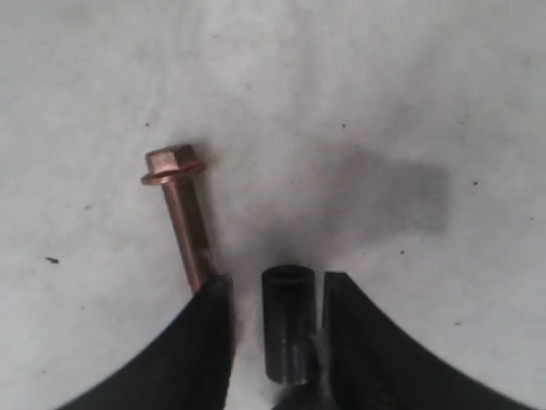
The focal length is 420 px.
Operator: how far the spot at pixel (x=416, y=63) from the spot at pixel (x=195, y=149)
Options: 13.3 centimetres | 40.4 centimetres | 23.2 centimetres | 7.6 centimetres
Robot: 7.6 centimetres
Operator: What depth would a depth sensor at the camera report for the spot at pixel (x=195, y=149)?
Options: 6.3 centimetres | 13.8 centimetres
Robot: 13.8 centimetres
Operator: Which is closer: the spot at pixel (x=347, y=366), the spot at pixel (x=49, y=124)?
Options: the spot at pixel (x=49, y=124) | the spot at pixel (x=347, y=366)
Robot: the spot at pixel (x=347, y=366)
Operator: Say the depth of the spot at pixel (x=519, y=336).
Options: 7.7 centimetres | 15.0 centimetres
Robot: 15.0 centimetres
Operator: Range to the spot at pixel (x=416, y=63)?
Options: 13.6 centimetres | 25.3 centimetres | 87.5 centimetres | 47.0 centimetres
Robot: 13.6 centimetres
